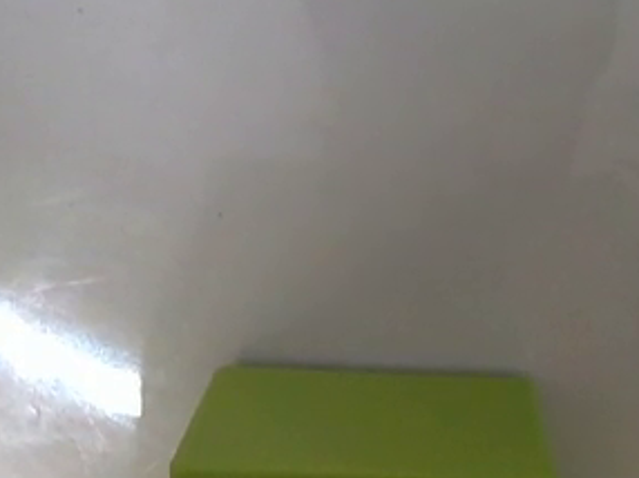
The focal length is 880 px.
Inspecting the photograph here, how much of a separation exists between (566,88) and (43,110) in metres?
0.047

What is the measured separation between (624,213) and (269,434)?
0.123ft

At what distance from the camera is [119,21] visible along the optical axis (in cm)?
8.0

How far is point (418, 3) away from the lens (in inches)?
3.00

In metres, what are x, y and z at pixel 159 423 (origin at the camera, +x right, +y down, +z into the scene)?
(-0.017, 0.020, 0.092)

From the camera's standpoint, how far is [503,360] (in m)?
0.085

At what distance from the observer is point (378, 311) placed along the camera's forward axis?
0.085 m

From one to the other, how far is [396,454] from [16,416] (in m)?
0.045

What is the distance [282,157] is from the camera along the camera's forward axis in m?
0.082

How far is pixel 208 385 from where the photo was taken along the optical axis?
0.090 metres

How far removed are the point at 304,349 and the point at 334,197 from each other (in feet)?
0.052

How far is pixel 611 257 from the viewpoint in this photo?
0.264 ft

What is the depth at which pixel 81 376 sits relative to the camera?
0.091 metres

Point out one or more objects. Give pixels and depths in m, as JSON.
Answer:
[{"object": "lime-green brick", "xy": [365, 472], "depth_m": 0.070}]

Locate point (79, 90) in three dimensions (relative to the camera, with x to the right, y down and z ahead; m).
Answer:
(-0.022, -0.013, 0.082)
